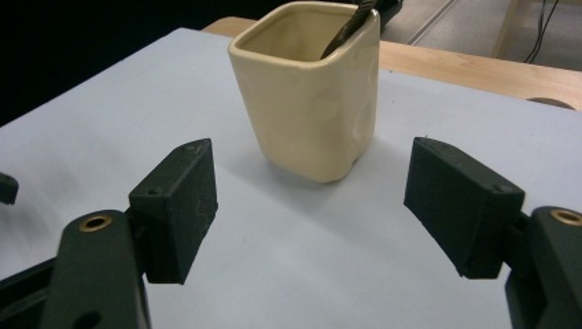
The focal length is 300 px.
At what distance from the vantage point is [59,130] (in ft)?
1.214

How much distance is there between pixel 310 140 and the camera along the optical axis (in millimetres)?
206

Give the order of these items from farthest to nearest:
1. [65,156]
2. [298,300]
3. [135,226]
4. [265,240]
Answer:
[65,156]
[265,240]
[298,300]
[135,226]

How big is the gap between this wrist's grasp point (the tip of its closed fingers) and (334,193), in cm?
13.2

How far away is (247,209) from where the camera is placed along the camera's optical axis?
244mm

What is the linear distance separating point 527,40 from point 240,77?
179.6 centimetres

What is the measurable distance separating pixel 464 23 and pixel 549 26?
1.322 ft

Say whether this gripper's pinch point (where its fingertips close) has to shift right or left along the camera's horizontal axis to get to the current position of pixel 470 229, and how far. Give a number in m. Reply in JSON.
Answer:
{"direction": "right", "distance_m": 0.038}

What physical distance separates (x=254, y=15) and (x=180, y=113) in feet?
4.097

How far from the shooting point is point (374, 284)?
18.8cm

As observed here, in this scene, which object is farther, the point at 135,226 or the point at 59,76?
the point at 59,76

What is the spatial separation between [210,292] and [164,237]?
0.481 ft

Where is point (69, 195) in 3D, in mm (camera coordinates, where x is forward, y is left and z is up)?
(288, 215, -30)

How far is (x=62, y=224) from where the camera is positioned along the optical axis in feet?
0.869

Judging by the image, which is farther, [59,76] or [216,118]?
[59,76]

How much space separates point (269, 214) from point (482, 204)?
17.8 centimetres

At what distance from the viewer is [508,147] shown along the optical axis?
0.245m

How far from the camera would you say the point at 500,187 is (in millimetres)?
73

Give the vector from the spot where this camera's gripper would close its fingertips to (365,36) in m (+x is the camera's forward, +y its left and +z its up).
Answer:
(0.068, -0.037, 0.084)

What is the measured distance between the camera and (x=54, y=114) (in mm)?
401

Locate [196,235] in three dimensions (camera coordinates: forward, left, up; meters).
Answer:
(0.088, 0.028, -0.021)

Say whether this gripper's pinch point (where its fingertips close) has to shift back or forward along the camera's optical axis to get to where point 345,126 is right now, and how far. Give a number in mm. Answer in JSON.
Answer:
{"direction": "forward", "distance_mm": 90}

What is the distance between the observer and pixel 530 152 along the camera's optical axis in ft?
0.780

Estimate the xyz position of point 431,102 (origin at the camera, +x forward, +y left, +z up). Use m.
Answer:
(0.298, -0.141, 0.062)

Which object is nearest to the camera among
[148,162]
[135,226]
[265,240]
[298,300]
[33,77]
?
[135,226]

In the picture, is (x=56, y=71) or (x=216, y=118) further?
(x=56, y=71)

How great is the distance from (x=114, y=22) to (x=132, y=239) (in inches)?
45.03
